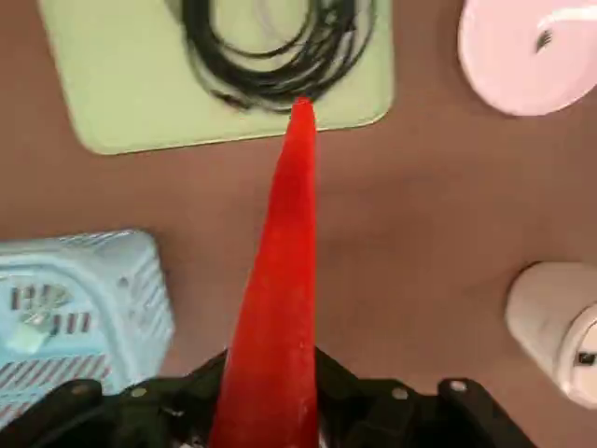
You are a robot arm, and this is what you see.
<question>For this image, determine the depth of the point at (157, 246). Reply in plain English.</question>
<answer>The depth of the point at (157, 246) is 0.479 metres.</answer>
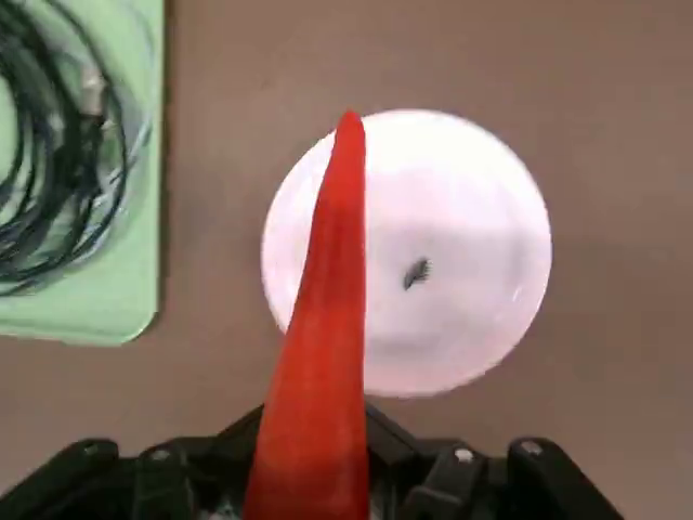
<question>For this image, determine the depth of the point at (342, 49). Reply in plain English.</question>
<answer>The depth of the point at (342, 49) is 0.266 metres.</answer>
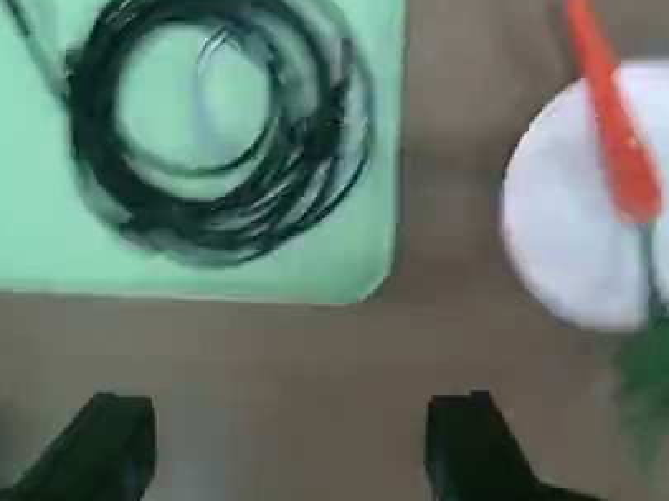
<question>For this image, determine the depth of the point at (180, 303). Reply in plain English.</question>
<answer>The depth of the point at (180, 303) is 0.477 metres.</answer>
